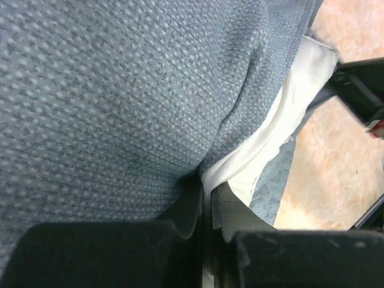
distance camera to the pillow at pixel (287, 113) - 0.167m
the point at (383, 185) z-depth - 0.466m
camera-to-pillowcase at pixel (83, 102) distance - 0.096m
